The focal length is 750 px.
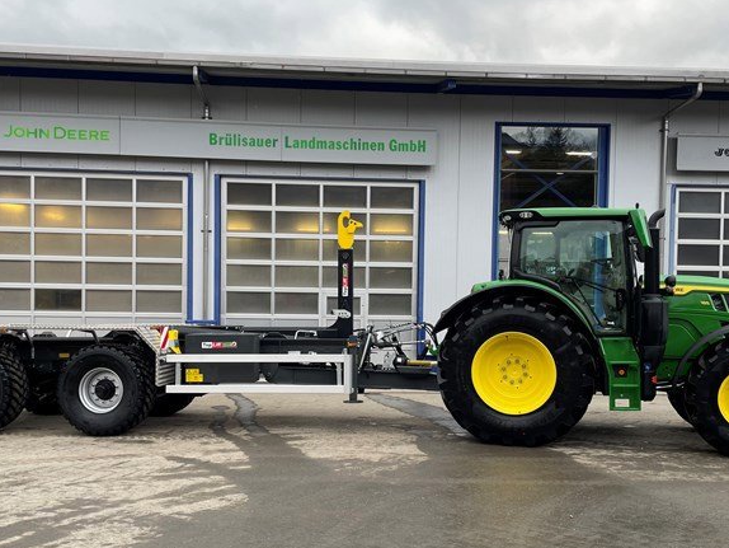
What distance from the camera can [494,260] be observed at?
13056 millimetres

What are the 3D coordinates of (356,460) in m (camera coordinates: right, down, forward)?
(-0.08, 1.73, 6.87)

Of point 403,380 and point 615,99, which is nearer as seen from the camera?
point 403,380

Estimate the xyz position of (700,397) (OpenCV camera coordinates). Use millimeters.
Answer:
(3140, 1153, 6970)

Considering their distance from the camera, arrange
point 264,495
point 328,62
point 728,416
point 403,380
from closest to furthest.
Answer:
point 264,495 < point 728,416 < point 403,380 < point 328,62

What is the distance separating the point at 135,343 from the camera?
825cm

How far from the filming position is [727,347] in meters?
7.05

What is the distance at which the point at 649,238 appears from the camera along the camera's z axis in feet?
24.4

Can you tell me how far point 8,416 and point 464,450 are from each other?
16.3 ft

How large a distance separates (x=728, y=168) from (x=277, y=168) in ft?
25.3

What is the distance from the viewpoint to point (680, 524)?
16.5 feet

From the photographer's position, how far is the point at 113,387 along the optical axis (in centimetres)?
807

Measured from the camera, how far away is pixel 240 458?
6.95 meters

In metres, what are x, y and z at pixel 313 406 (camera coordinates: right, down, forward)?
(-0.71, 1.83, 10.28)

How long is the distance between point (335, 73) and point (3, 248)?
20.7 ft

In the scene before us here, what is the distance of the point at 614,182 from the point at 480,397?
7.00 metres

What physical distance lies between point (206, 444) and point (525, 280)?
146 inches

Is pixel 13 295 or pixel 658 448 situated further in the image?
pixel 13 295

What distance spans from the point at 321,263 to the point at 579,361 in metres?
6.51

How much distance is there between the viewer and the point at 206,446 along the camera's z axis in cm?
744

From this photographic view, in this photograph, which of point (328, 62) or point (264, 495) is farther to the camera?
point (328, 62)

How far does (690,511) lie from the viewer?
209 inches

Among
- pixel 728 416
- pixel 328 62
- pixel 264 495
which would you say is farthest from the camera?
pixel 328 62
